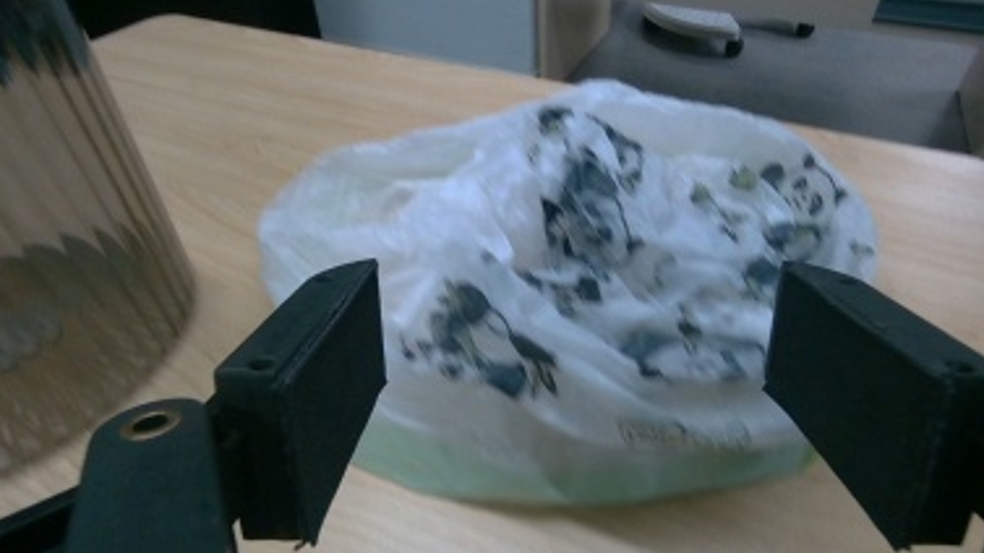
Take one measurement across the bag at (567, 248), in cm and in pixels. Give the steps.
Actual size ≈ 17.9 cm
Opposite edges: (542, 100), (611, 501)
Size in the image = √((611 − 542)² + (501 − 100)²) = 407 px
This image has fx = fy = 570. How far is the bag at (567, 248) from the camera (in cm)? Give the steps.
Depth = focal length × actual size ÷ size in the image = 570 × 17.9 ÷ 407 = 25.1 cm
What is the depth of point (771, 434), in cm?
19.6
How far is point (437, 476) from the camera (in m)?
0.22
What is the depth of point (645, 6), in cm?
197.4
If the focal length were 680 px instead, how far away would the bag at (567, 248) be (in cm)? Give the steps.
Depth = focal length × actual size ÷ size in the image = 680 × 17.9 ÷ 407 = 29.9 cm
